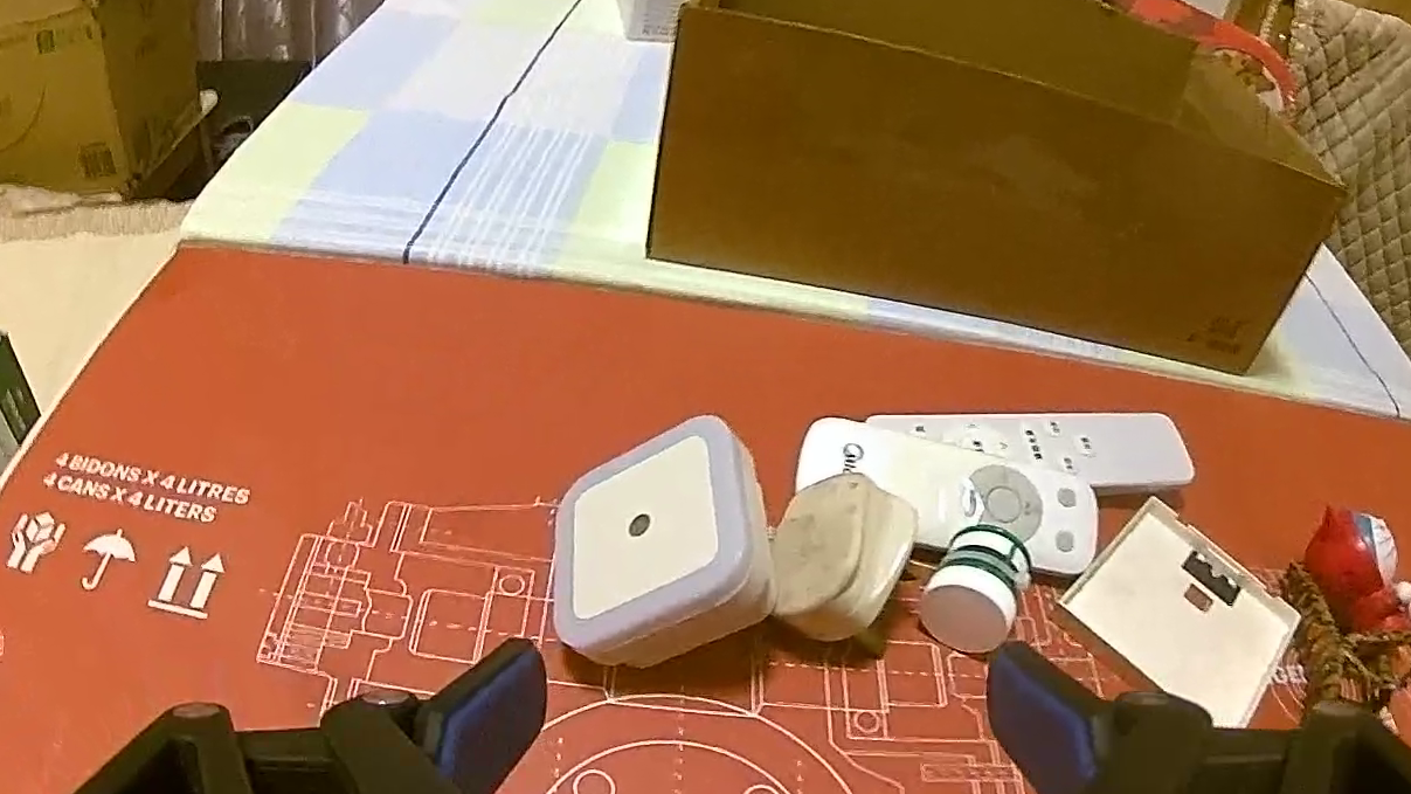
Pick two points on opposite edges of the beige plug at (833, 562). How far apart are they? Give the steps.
True size ≈ 5.1 cm
Edge pixels: (799, 632), (873, 483)
Size in pixels = √((873 - 799)² + (632 - 483)²) = 166 px
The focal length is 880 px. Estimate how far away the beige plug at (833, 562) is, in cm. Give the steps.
Distance = focal length × true size / size in pixels = 880 × 5.1 / 166 = 27.0 cm
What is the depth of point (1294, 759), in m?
0.078
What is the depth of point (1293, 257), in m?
0.386
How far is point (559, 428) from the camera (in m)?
0.325
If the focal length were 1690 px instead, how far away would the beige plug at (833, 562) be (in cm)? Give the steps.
Distance = focal length × true size / size in pixels = 1690 × 5.1 / 166 = 51.9 cm
